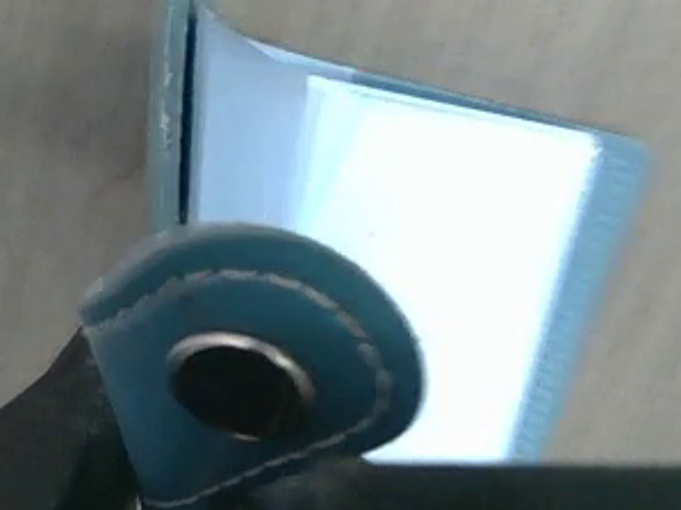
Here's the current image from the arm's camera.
**Need the farther of the surface at (240, 126) and the surface at (181, 383) from the camera.**
The surface at (240, 126) is the farther one.

**Depth reading at the surface at (267, 103)?**
Estimated at 18.2 cm.

**Tell me the distance between the camera and the surface at (308, 281).**
Approximately 6.6 cm.

**Tell me how far into the scene the surface at (10, 490) sits, measured from the camera.**
Looks like 7.6 cm.

